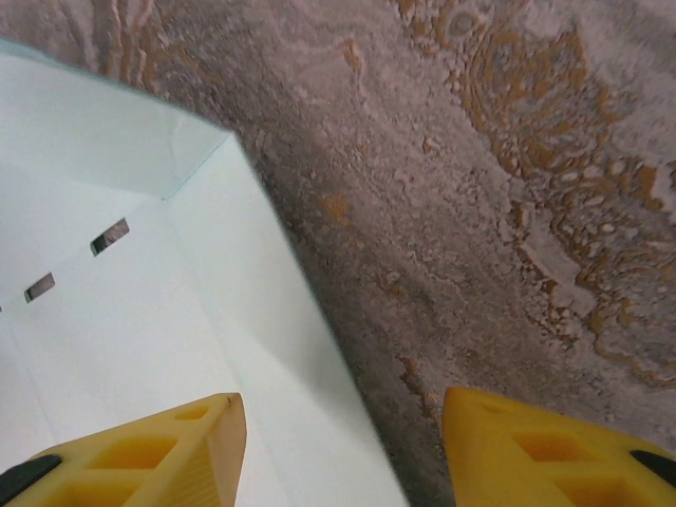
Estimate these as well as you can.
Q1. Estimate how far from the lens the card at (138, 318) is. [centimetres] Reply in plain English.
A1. It's roughly 14.1 cm from the lens.

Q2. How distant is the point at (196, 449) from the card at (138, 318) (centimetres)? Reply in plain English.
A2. Somewhere around 8.7 cm.

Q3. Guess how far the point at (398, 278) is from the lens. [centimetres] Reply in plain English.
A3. Estimated at 10.7 cm.

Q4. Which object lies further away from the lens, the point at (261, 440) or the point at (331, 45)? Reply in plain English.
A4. Looks like the point at (261, 440).

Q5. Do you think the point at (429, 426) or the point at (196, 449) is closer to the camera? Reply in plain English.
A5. That would be the point at (196, 449).

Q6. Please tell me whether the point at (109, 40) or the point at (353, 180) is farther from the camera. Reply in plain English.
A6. The point at (109, 40) is the farther one.

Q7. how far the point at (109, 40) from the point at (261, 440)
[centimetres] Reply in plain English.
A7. Just about 13.7 cm.

